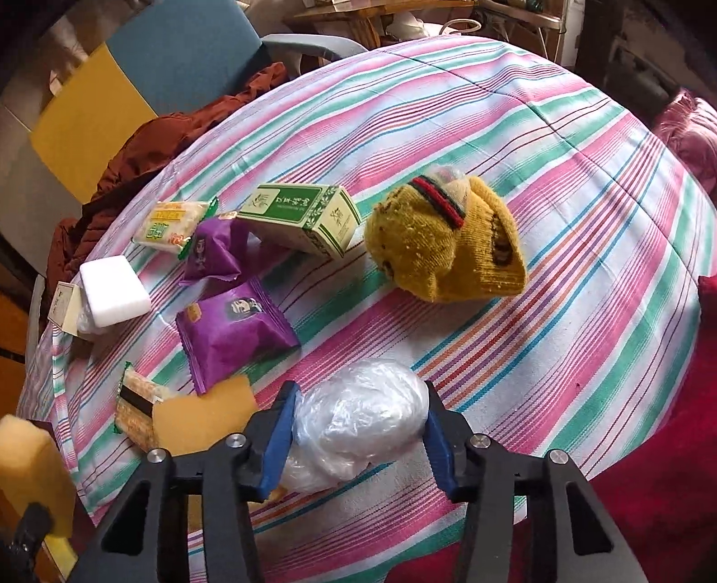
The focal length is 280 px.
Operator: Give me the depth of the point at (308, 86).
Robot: Around 0.278 m.
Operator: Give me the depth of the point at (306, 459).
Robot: Around 0.091 m.
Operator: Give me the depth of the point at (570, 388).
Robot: Around 0.106 m.
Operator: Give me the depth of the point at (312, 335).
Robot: Around 0.150 m.
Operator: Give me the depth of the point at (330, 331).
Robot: Around 0.149 m.
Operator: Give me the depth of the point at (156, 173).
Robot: Around 0.319 m.
